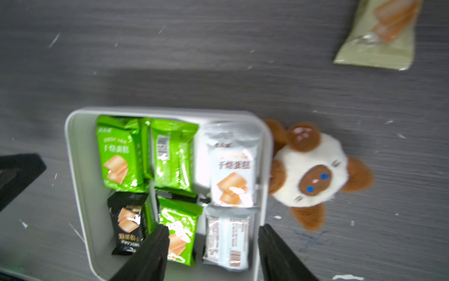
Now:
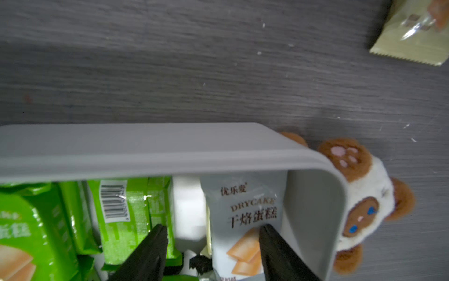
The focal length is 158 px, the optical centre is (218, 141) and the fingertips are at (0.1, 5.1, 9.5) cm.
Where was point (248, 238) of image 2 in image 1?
[230, 178]
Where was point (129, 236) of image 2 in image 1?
[167, 169]
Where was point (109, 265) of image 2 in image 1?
[157, 187]
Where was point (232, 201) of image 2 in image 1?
[221, 151]
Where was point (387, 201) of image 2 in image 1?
[340, 172]
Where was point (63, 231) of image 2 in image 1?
[139, 157]
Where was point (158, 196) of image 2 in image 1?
[184, 147]
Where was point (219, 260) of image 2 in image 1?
[213, 190]
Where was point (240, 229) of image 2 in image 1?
[225, 171]
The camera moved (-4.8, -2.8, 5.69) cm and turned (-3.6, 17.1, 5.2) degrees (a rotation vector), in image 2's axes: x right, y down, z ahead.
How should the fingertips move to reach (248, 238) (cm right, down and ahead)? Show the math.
Match in image 1: (230, 178)
Lens distortion: small
Corrected for the turn = (230, 178) rotated by (3.6, -17.1, -5.2) degrees = (185, 169)
Shift in y = 169 - 238 = -69 px
Pixels from centre = 169 - 141 = 28 px
Depth = (focal length * move down - pixels from centre * move ahead) / shift = (158 * (-2.8) - 28 * 5.69) / (-69) = (-442.4 - 159.32) / (-69) = -601.72 / (-69) = 8.7 cm
Right of the camera ~ 1.7 cm
Down from the camera ~ 5.0 cm
From the fingertips = (right, down, depth) - fingertips = (1.7, 5.0, 8.7) - (0.1, 5.1, 9.5) = (1.6, -0.1, -0.8) cm
Would the fingertips close on that exact spot? yes
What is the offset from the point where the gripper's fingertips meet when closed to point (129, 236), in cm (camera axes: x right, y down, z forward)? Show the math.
Match in image 1: (167, 169)
Lens distortion: small
Corrected for the turn = (167, 169) rotated by (3.6, -17.1, -5.2) degrees = (111, 170)
Shift in y = 170 - 236 = -66 px
Pixels from centre = 170 - 141 = 29 px
Depth = (focal length * move down - pixels from centre * move ahead) / shift = (158 * (-2.8) - 29 * 5.69) / (-66) = (-442.4 - 165.01) / (-66) = -607.41 / (-66) = 9.2 cm
Right of the camera ~ -5.2 cm
Down from the camera ~ 5.2 cm
From the fingertips = (right, down, depth) - fingertips = (-5.2, 5.2, 9.2) - (0.1, 5.1, 9.5) = (-5.3, 0.1, -0.3) cm
Would the fingertips close on that exact spot? no
